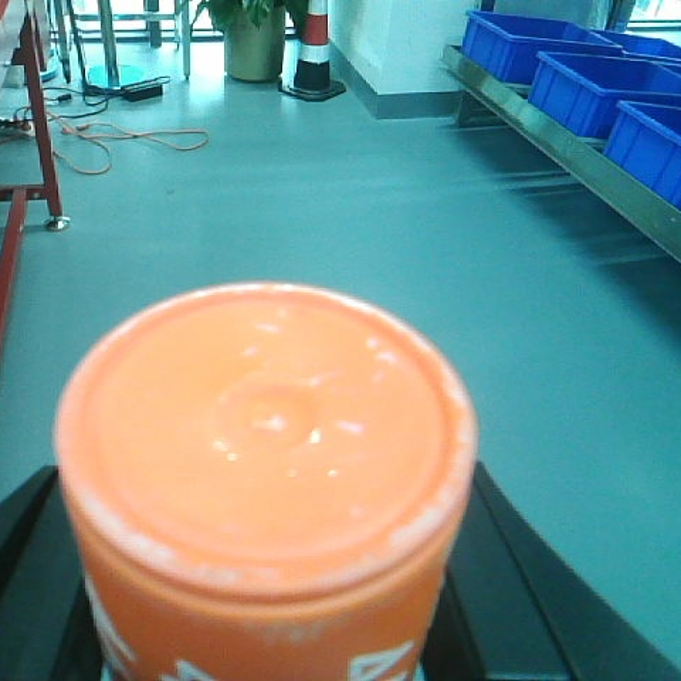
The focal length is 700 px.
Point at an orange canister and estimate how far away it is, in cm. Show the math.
Position in the image: (264, 440)
Edges: (63, 481), (468, 481)
Size in the image = 468 - 63 = 405 px
Physical size: about 4.6 cm
Depth = focal length * physical size / size in the image = 700 * 4.6 / 405 = 8.0 cm
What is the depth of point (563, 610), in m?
0.08
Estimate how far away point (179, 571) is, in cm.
7.3
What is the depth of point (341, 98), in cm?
298.8
